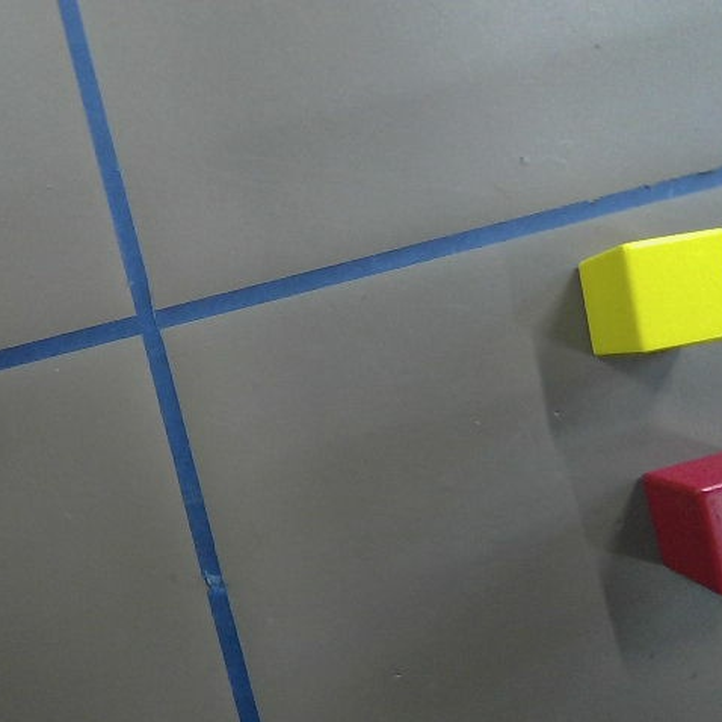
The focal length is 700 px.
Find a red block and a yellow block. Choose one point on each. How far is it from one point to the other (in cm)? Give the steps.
Red block: at (715, 505), depth ~ 31.0 cm
Yellow block: at (660, 293), depth ~ 31.2 cm
Offset across the image ~ 9.7 cm
Depth offset = 31.2 - 31.0 = 0.2 cm
Total distance = sqrt(offset across the image**2 + depth offset**2) = sqrt(9.7**2 + 0.2**2) = 9.7 cm
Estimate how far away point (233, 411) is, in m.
0.355
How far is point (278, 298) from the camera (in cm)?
35.7
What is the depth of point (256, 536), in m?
0.353
